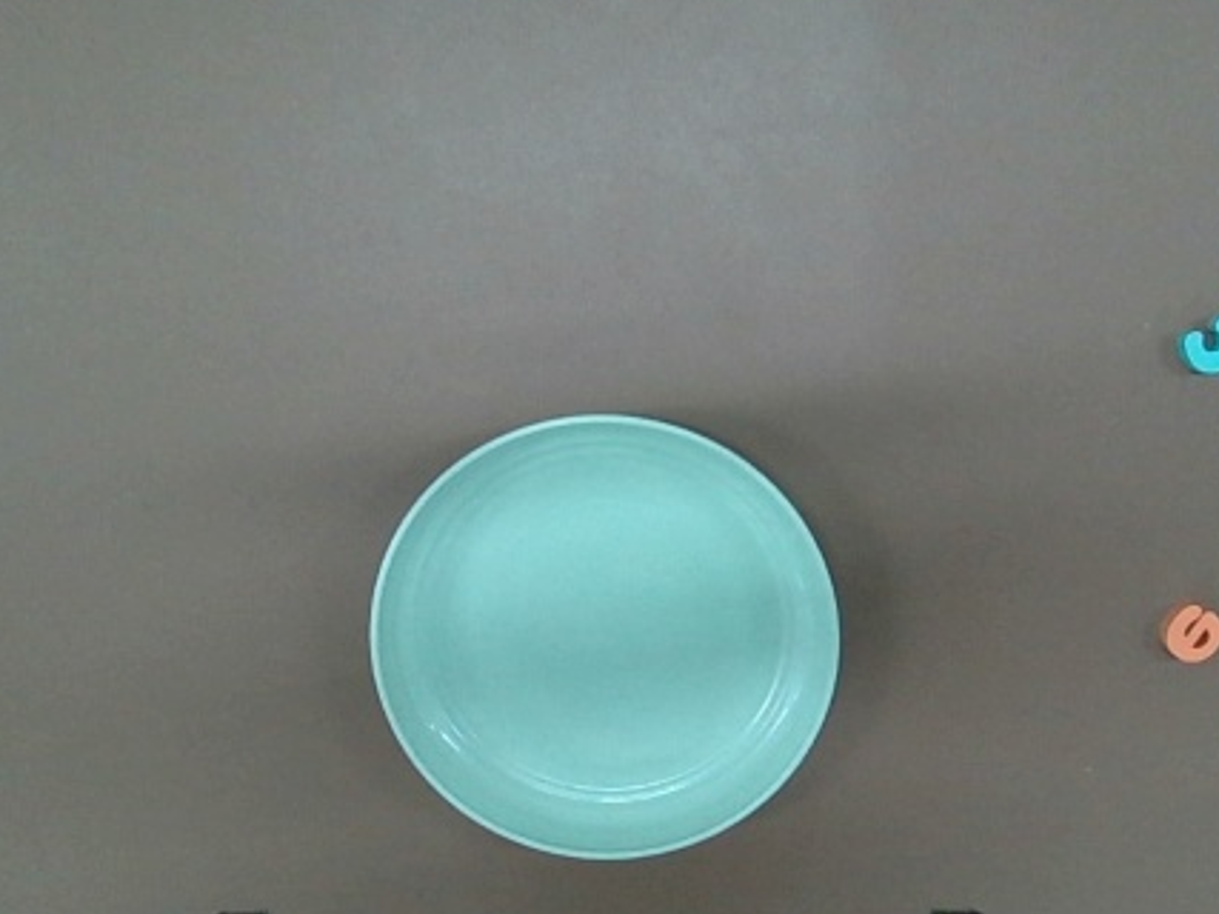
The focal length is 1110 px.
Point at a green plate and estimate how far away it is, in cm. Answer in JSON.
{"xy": [603, 604], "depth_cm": 48.5}
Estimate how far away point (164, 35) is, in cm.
43.6
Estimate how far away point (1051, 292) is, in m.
0.462
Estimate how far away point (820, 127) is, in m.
0.447
